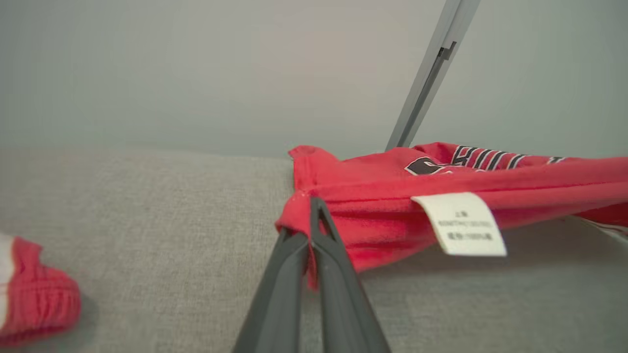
Q: The point at column 381, row 302 or the point at column 242, row 61, which one's closer?
A: It looks like the point at column 381, row 302 is nearer.
Q: The point at column 166, row 49 or the point at column 387, row 81, which one's closer?
A: It looks like the point at column 166, row 49 is nearer.
Q: The point at column 559, row 89 or the point at column 155, row 102, which one's closer?
A: It looks like the point at column 155, row 102 is nearer.
Q: Estimate the camera's range to the point at column 73, row 27.
A: I'd estimate 14.0 in.
Q: In the actual world, the point at column 155, row 102 is how far from the point at column 166, row 49?
A: Somewhere around 4.1 in.
Q: What is the direct line distance between the point at column 559, row 89 and the point at column 242, row 61?
A: They're about 28.2 in apart.
